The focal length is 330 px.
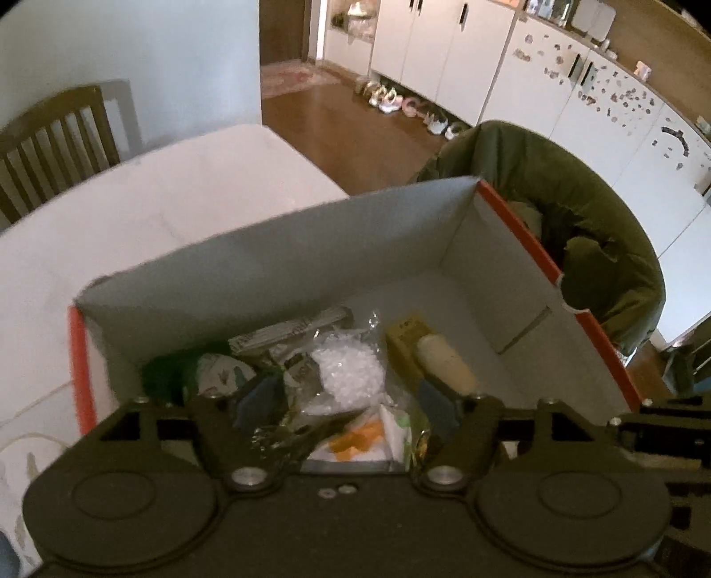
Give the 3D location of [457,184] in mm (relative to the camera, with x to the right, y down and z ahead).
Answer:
(72, -78, 210)

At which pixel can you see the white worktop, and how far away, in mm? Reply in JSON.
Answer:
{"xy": [133, 213], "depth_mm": 328}

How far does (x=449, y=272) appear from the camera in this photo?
268mm

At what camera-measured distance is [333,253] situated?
0.683ft

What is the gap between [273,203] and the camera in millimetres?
334

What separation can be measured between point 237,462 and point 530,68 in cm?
179.0

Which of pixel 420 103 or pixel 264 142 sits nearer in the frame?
pixel 264 142

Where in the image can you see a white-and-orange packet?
(356,438)

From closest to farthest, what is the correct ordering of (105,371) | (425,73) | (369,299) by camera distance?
(105,371) < (369,299) < (425,73)

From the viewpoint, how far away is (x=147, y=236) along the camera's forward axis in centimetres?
31.1

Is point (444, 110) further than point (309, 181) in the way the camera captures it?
Yes

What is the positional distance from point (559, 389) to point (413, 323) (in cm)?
11.9

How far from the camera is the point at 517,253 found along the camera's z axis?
0.205 m

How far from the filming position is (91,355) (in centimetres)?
12.6

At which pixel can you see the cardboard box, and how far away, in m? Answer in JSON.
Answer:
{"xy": [276, 249], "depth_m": 0.184}

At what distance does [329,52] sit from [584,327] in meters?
3.036

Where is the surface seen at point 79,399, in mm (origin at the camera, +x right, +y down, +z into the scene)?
(-122, 46, 103)

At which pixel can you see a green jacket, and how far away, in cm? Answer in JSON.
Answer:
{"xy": [591, 213], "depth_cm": 40.8}

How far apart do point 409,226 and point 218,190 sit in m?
0.251

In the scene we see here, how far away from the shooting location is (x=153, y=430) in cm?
7.1

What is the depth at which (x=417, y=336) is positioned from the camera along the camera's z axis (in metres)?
0.225
